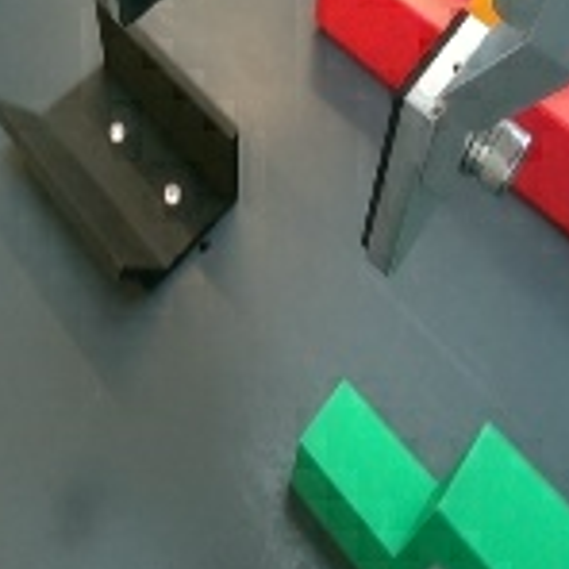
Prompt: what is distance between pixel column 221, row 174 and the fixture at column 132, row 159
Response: roughly 5.9 centimeters

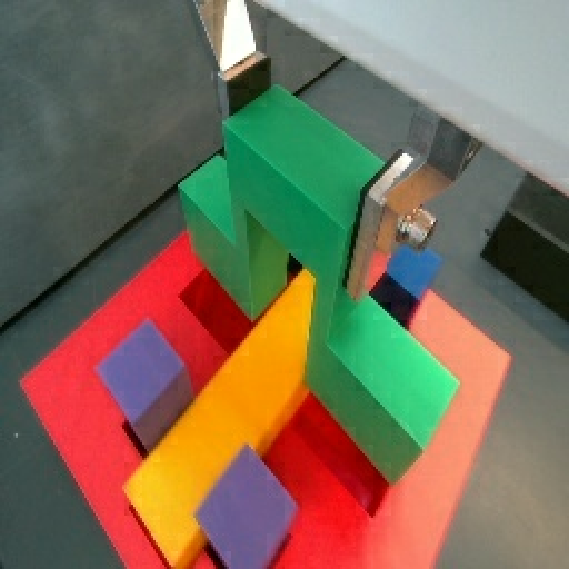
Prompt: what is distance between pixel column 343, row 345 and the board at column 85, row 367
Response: roughly 16.4 centimeters

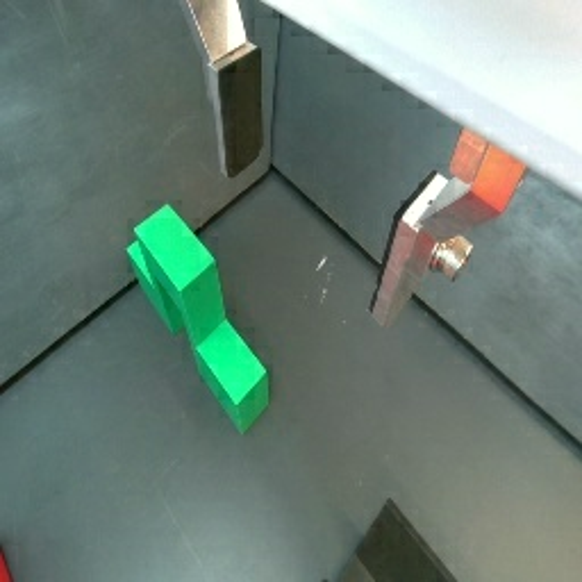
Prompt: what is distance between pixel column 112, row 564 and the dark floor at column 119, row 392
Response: roughly 10.3 centimeters

